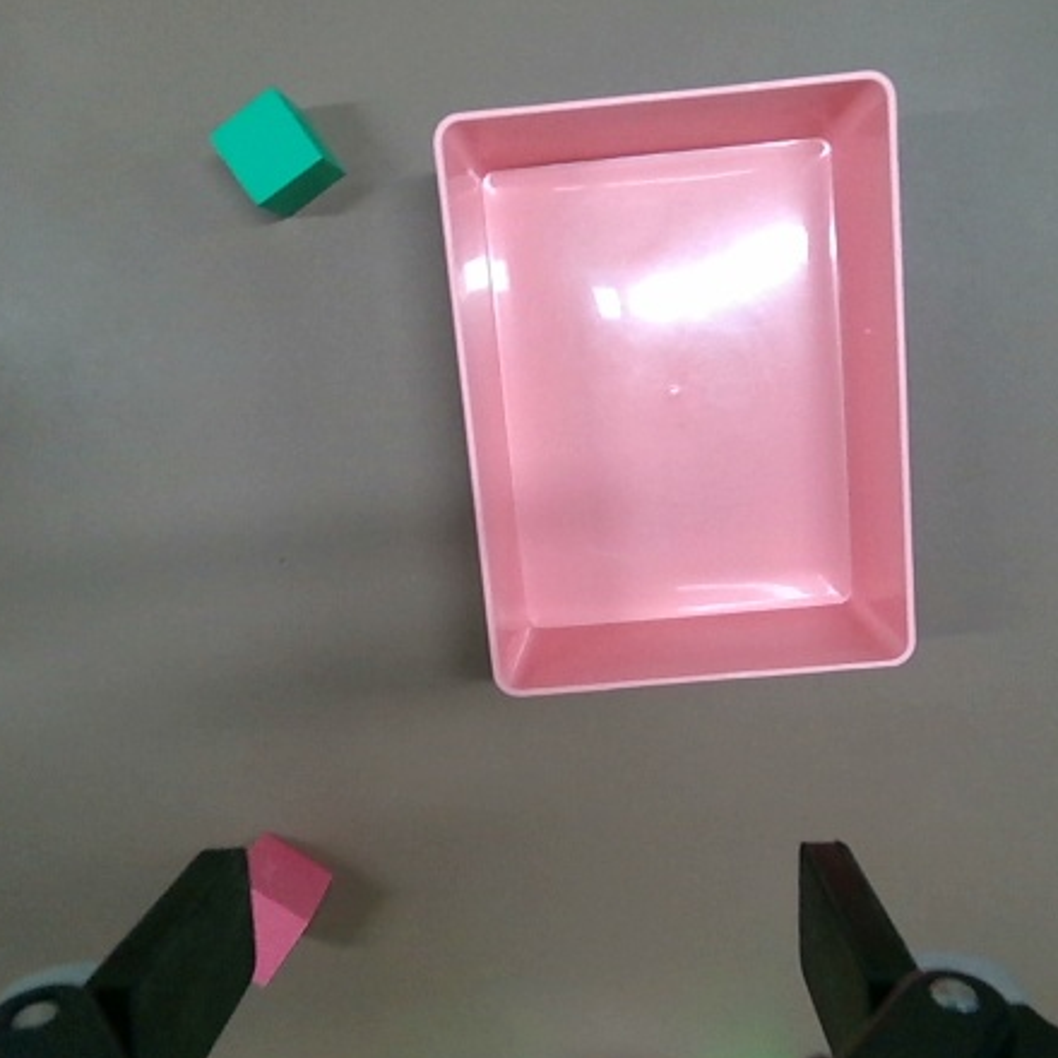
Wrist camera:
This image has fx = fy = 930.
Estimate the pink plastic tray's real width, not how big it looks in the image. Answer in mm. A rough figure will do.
Around 244 millimeters, I'd say.

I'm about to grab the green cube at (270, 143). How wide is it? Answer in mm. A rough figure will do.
About 53 millimeters, judging by the image.

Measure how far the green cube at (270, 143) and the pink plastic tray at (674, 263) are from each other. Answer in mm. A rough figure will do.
The distance is about 250 millimeters.

